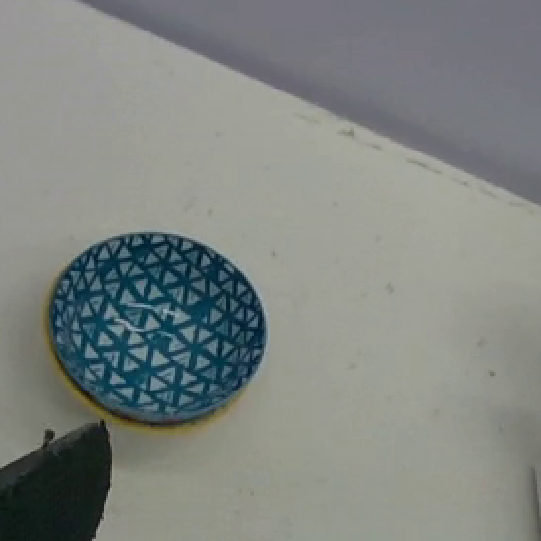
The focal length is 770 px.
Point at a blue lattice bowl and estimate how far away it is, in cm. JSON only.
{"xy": [156, 319], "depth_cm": 47.0}
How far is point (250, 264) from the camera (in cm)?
55.4
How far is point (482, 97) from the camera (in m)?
0.66
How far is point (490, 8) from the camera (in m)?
0.59
